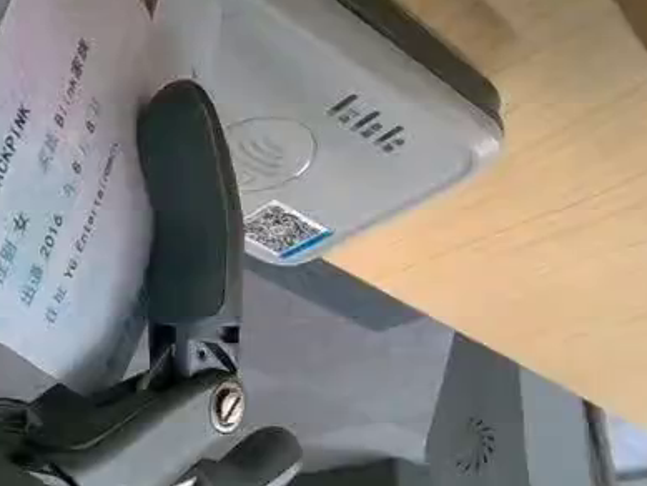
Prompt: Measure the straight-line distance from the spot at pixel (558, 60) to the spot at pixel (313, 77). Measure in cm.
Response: Roughly 7.5 cm in a straight line.

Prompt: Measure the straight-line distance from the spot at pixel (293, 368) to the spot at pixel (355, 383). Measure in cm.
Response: Roughly 24.7 cm in a straight line.

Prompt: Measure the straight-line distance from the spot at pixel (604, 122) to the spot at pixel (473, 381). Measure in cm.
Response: Roughly 119.7 cm in a straight line.

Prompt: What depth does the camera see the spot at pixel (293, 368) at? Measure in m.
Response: It's about 2.468 m away.

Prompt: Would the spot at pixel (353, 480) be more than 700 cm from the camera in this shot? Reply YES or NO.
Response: NO

